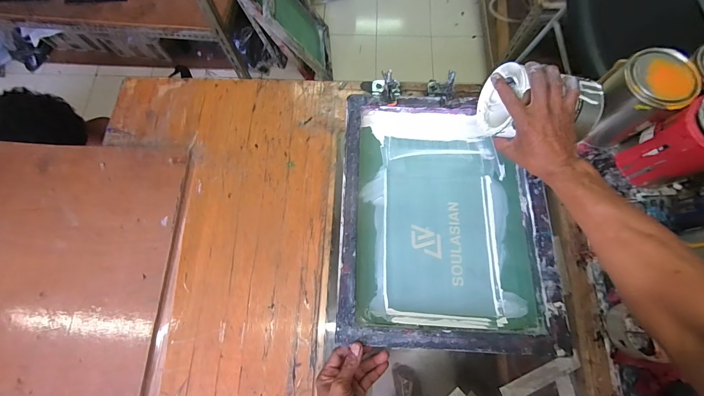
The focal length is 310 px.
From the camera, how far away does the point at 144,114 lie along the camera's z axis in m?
0.667

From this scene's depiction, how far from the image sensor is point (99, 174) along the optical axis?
623 millimetres

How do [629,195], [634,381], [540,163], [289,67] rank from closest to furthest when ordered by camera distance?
1. [540,163]
2. [634,381]
3. [629,195]
4. [289,67]

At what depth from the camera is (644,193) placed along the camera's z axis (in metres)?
0.586

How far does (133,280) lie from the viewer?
55.5 centimetres

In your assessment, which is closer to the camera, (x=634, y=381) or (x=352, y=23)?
(x=634, y=381)

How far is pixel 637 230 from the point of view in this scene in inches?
13.72

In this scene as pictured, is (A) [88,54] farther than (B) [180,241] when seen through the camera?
Yes

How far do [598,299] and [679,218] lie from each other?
0.210 meters

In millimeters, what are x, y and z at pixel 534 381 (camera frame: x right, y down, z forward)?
(299, 301, 511)

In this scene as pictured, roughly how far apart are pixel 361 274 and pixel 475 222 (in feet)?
0.735

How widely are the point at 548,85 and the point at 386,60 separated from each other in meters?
1.311

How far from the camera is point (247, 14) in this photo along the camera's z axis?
4.146 feet

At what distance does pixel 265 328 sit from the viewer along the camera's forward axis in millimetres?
533

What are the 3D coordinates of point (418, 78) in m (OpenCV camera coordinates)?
(0.343, -0.611, 1.598)

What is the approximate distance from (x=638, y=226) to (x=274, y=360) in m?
0.536

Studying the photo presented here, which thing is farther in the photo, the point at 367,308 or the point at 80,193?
the point at 80,193

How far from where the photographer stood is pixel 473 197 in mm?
570

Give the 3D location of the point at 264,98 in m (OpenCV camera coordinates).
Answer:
(-0.187, -0.214, 0.668)

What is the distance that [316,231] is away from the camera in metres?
0.586

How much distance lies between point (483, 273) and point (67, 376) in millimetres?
701

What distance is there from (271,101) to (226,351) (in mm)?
485

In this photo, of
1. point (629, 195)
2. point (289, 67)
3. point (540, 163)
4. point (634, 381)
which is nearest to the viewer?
point (540, 163)
